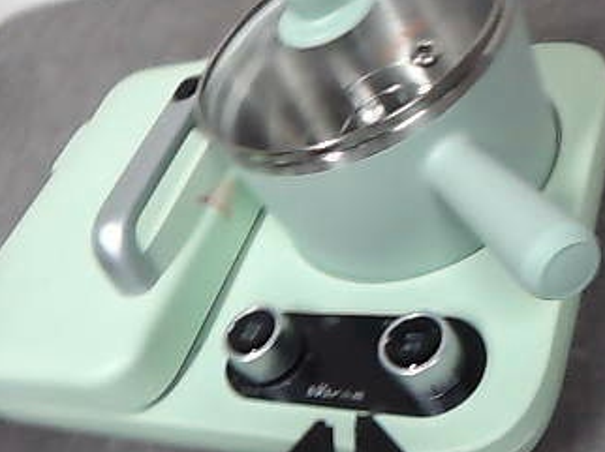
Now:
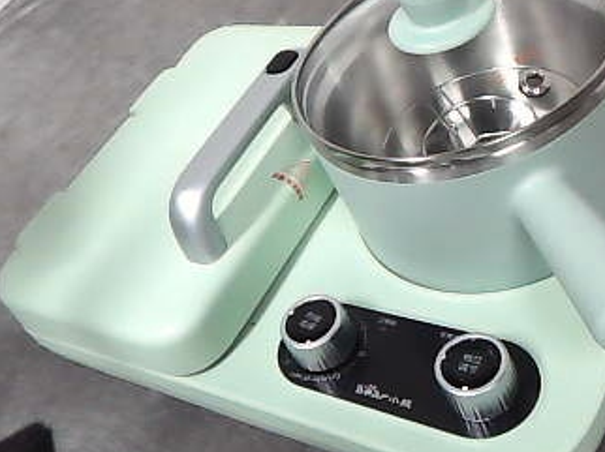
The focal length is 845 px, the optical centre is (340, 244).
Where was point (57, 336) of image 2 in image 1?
[1, 398]
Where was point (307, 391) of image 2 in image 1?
[260, 403]
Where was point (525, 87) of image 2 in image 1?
[416, 59]
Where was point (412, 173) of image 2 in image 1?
[325, 160]
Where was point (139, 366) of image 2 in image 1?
[89, 412]
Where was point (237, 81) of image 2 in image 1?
[151, 117]
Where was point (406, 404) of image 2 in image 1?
[359, 396]
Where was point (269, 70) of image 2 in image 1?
[177, 97]
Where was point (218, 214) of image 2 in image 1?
[147, 245]
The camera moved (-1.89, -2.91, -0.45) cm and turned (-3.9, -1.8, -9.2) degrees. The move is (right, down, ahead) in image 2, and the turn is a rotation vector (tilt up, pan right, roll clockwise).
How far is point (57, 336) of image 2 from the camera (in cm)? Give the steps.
Match in image 1: (1, 398)
Lens distortion: small
Without the rotation = (1, 398) rotated by (3.9, 1.8, 9.2) degrees = (19, 285)
Parallax in y = 285 - 336 = -51 px
Pixels from centre = 285 - 244 = 41 px
Depth = (focal length * move down - pixels from centre * move ahead) / parallax = (845 * (-2.91) - 41 * (-0.45)) / (-51) = (-2458.95 - (-18.45)) / (-51) = -2440.5 / (-51) = 47.9 cm
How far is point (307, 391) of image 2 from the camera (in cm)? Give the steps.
Match in image 1: (260, 403)
Lens distortion: small
Without the rotation = (260, 403) rotated by (3.9, 1.8, 9.2) degrees = (268, 332)
Parallax in y = 332 - 391 = -59 px
Pixels from centre = 332 - 244 = 88 px
Depth = (focal length * move down - pixels from centre * move ahead) / parallax = (845 * (-2.91) - 88 * (-0.45)) / (-59) = (-2458.95 - (-39.6)) / (-59) = -2419.35 / (-59) = 41.0 cm
